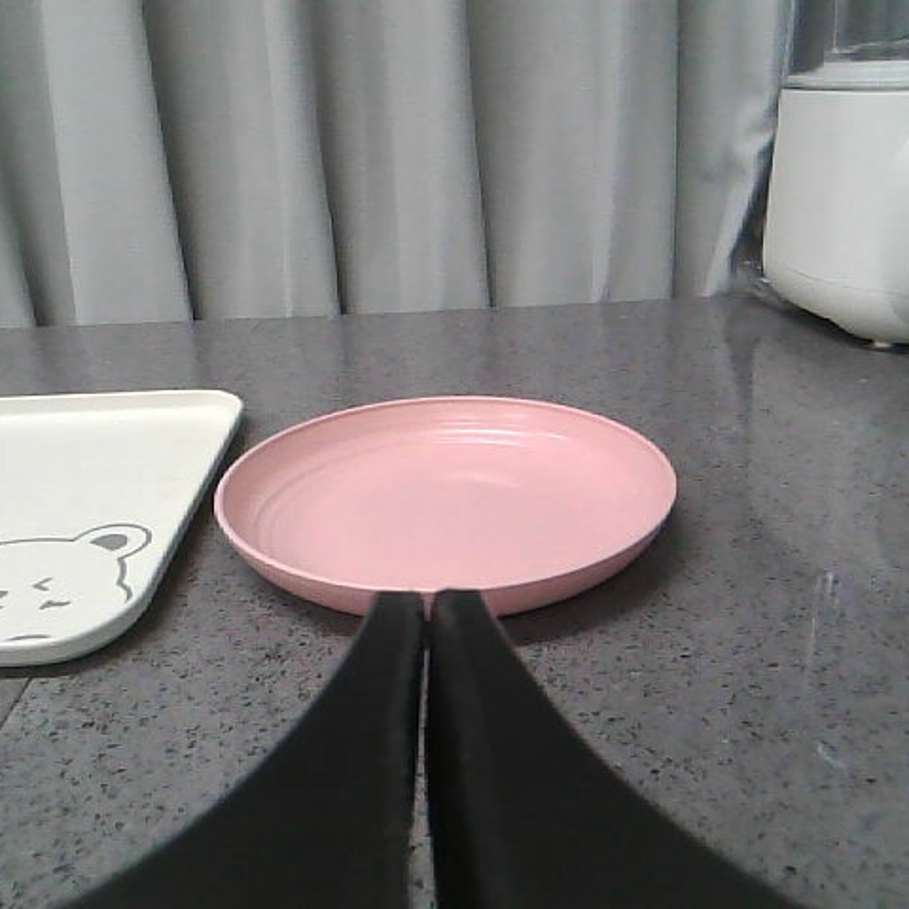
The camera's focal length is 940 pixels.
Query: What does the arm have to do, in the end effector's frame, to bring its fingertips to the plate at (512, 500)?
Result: The hand-frame displacement from the fingertips to the plate at (512, 500) is 41 mm right, 116 mm down and 291 mm forward.
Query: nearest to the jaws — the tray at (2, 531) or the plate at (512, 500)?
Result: Among the tray at (2, 531) and the plate at (512, 500), the end effector's fingertips are closer to the plate.
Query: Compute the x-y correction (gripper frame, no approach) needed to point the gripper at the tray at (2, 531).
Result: The in-plane displacement from the gripper axis to the tray at (2, 531) amounts to 192 mm left and 128 mm down.
